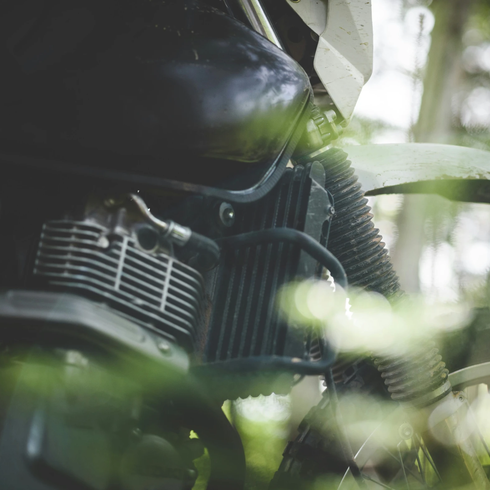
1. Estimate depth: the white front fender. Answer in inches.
48.3 inches
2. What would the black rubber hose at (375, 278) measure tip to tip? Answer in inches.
13.5 inches
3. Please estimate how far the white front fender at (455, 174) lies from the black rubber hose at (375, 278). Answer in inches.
7.3 inches
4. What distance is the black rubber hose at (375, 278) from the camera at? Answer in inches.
46.1 inches
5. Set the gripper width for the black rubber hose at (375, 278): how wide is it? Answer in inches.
2.1 inches
